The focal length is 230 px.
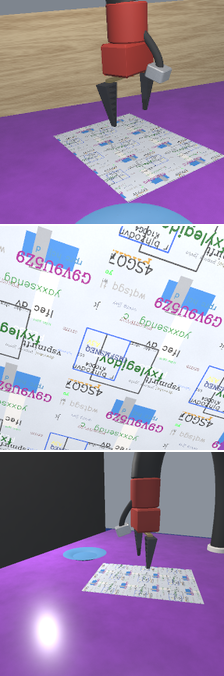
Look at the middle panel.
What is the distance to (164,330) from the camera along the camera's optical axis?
0.148m

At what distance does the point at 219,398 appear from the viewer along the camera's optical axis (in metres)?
0.170

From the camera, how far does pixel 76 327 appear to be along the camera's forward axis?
139 mm

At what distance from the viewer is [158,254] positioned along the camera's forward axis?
0.436ft

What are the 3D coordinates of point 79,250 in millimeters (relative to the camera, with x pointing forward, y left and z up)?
(126, 19, 49)

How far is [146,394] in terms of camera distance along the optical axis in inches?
6.37

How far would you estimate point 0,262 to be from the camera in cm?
12.1

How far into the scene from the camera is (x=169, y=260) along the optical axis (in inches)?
5.31

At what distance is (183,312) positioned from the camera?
0.479 feet

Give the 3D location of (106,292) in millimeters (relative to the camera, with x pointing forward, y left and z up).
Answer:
(135, 4, 27)

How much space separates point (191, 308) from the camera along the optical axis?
0.146m
